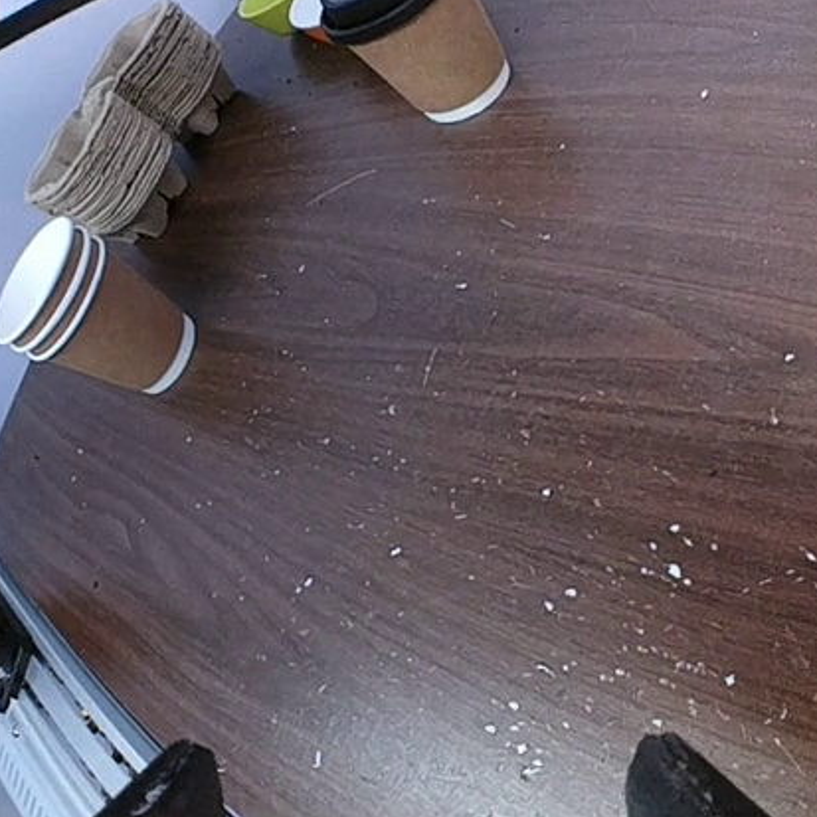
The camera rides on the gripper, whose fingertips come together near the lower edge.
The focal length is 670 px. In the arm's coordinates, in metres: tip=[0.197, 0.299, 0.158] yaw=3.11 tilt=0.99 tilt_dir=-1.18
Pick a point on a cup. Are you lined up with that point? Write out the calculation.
Cup: at (406, 6)
Where the gripper would land if lowered vertically: (651, 737)
Offset right in the picture ≈ -0.034 m
Offset up in the picture ≈ 0.321 m
Picture right, in the arm's axes = (cos(yaw), sin(yaw)) = (cos(3.11), sin(3.11)) = (-1.000, 0.032)
Picture up, in the arm's axes = (-sin(yaw), cos(yaw)) = (-0.032, -1.000)
Move = offset right * picture right + offset up * picture up = -0.034 * (-1.000, 0.032) + 0.321 * (-0.032, -1.000) = (0.024, -0.322) m
Goal = tip + move = (0.197, 0.299) + (0.024, -0.322) = (0.221, -0.023) m
Distance to move = sqrt(0.024^2 + (-0.322)^2) = 0.323 m
Lined up (within 0.02 m)? 0.323 >= 0.02, so no
